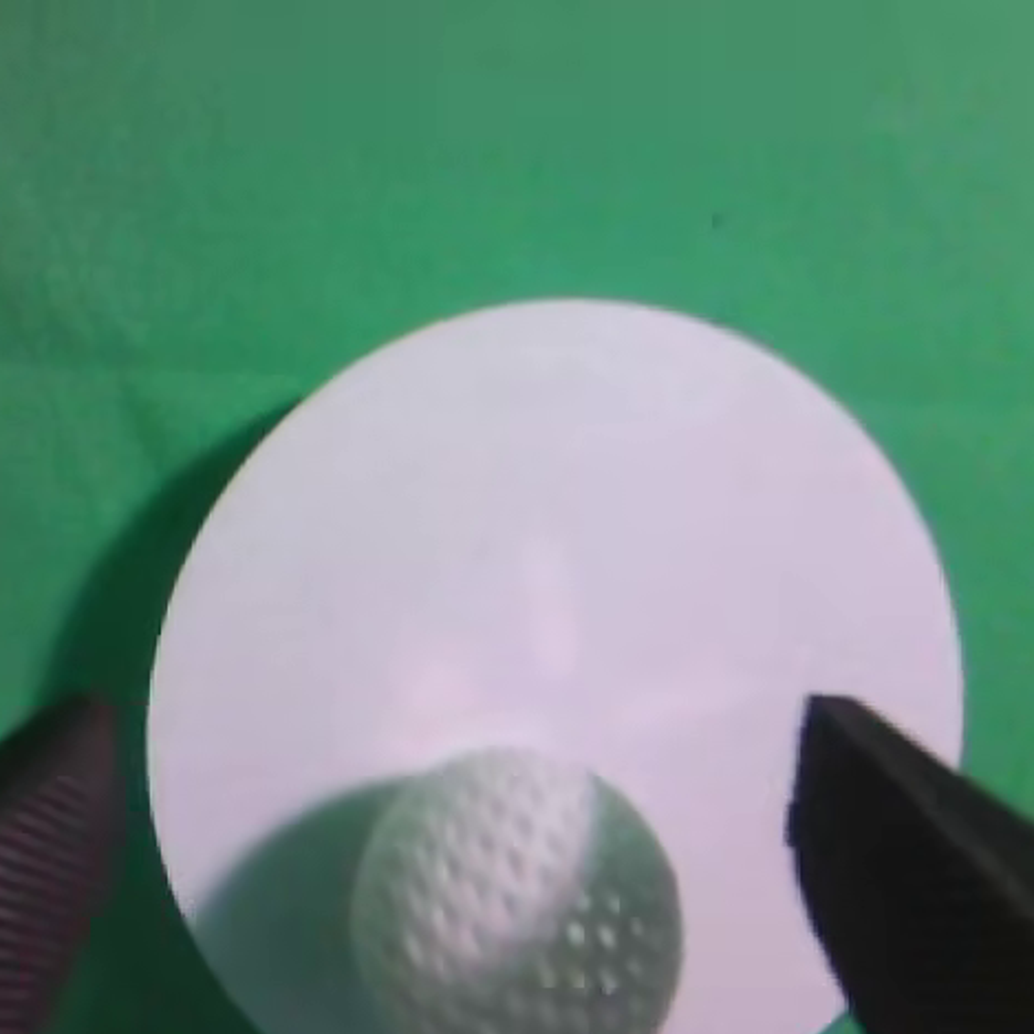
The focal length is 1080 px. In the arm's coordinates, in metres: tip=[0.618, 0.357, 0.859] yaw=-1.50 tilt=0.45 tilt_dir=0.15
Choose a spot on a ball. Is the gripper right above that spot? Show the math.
Ball: at (517, 909)
Where the gripper would land: (470, 723)
Gap right in the picture ≈ 0.006 m
Gap up in the picture ≈ -0.015 m
Picture right, in the arm's axes = (cos(yaw), sin(yaw)) = (cos(-1.50), sin(-1.50)) = (0.071, -0.997)
Picture up, in the arm's axes = (-sin(yaw), cos(yaw)) = (0.997, 0.071)
Move = gap right × picture right + gap up × picture up = 0.006 × (0.071, -0.997) + (-0.015) × (0.997, 0.071) = (-0.015, -0.007) m
Goal = tip + move = (0.618, 0.357) + (-0.015, -0.007) = (0.603, 0.350) m
Length of the move = √((-0.015)² + (-0.007)²) = 0.017 m
Lined up (within 0.02 m)? 0.017 < 0.02, so yes
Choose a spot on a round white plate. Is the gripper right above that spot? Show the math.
Round white plate: at (576, 554)
Where the gripper would land: (470, 723)
Gap right in the picture ≈ 0.016 m
Gap up in the picture ≈ 0.026 m
Picture right, in the arm's axes = (cos(yaw), sin(yaw)) = (cos(-1.50), sin(-1.50)) = (0.071, -0.997)
Picture up, in the arm's axes = (-sin(yaw), cos(yaw)) = (0.997, 0.071)
Move = gap right × picture right + gap up × picture up = 0.016 × (0.071, -0.997) + 0.026 × (0.997, 0.071) = (0.027, -0.014) m
Goal = tip + move = (0.618, 0.357) + (0.027, -0.014) = (0.645, 0.343) m
Length of the move = √(0.027² + (-0.014)²) = 0.030 m
Lined up (within 0.02 m)? 0.030 ≥ 0.02, so no
